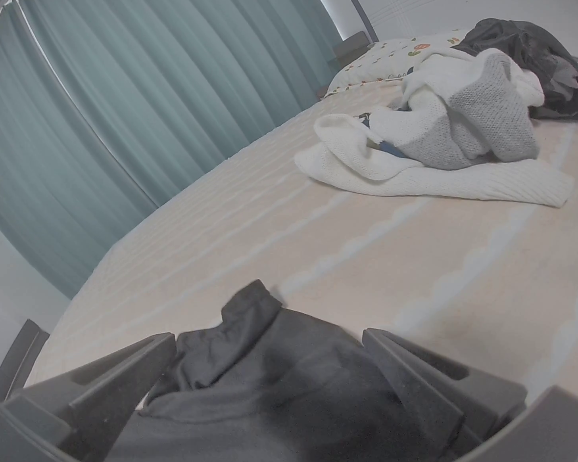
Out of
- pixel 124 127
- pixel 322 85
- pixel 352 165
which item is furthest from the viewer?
pixel 322 85

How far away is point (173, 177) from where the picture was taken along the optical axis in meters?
1.249

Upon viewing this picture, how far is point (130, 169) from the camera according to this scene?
1.127 m

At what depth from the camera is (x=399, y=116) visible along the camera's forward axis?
0.681 ft

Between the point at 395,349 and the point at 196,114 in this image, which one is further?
the point at 196,114

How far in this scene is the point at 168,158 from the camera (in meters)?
1.177

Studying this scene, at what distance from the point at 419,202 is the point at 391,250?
0.200ft

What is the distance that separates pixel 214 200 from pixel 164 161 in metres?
0.993

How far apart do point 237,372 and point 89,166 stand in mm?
1723

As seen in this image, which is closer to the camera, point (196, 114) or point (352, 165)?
point (352, 165)

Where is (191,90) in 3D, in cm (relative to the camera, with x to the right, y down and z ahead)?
(-57.2, -86.4, 101.7)

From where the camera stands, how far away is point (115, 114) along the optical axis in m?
0.923

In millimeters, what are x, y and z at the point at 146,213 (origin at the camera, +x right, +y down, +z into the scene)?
(-1057, -134, 1318)

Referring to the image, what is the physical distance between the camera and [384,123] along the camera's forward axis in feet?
0.736

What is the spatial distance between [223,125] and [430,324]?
4.562 ft

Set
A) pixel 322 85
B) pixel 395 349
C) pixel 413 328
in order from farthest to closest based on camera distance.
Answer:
pixel 322 85 → pixel 413 328 → pixel 395 349

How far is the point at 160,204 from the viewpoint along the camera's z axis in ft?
4.301

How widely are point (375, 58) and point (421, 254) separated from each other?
0.867 m

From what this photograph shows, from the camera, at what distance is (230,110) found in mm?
1151

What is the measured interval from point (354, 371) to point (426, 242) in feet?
0.345

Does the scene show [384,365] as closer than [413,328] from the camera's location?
Yes

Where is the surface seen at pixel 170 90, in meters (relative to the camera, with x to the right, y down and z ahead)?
(-0.699, -0.866, 0.975)

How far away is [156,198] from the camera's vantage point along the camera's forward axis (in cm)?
128.3
